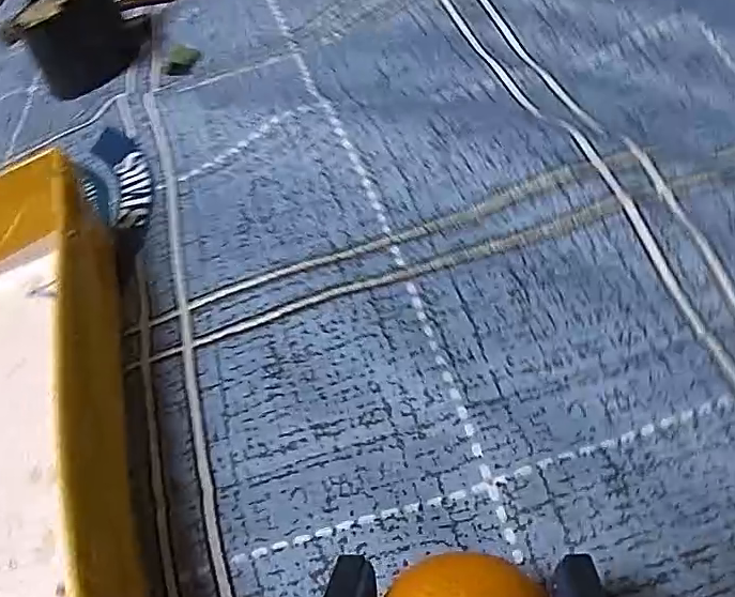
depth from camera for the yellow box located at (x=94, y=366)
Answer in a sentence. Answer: The yellow box located at (x=94, y=366) lies at roughly 15.5 cm from the camera.
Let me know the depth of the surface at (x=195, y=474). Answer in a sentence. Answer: The depth of the surface at (x=195, y=474) is 15.9 cm.
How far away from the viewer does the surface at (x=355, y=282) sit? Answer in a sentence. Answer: The surface at (x=355, y=282) is at a depth of 18.7 cm.
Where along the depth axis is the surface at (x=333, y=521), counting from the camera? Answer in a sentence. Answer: The camera sees the surface at (x=333, y=521) at a depth of 14.1 cm.
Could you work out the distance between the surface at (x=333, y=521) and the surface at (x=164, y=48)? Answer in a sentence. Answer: The distance of the surface at (x=333, y=521) from the surface at (x=164, y=48) is about 30.2 cm.
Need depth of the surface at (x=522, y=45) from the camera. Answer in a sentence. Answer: The surface at (x=522, y=45) sits 24.9 cm from the camera.
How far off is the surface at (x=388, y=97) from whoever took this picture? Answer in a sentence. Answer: The surface at (x=388, y=97) lies at roughly 24.2 cm from the camera.
